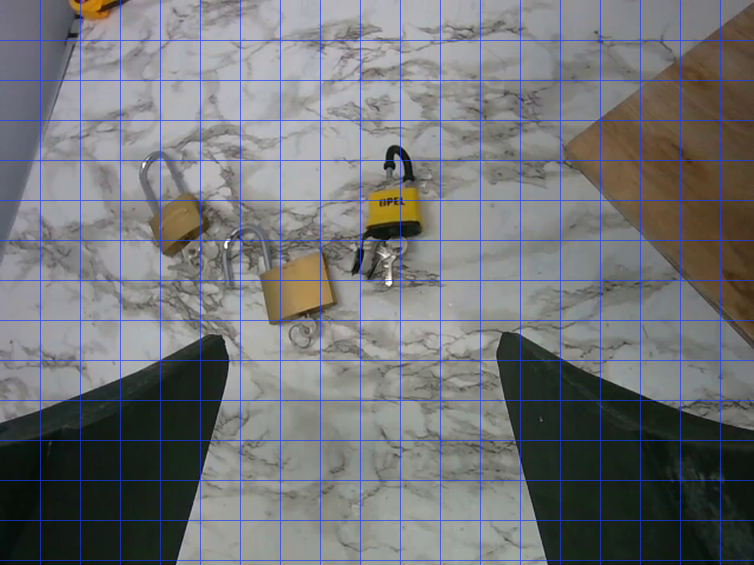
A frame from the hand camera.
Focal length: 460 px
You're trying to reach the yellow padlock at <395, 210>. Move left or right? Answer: Right.
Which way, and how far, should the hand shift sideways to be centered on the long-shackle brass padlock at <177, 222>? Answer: 20.3 cm to the left.
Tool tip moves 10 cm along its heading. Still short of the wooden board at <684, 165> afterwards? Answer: Yes.
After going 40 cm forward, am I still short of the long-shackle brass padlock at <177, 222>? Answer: No.
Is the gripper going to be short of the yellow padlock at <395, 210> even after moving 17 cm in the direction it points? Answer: Yes.
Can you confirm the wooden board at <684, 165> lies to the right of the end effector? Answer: Yes.
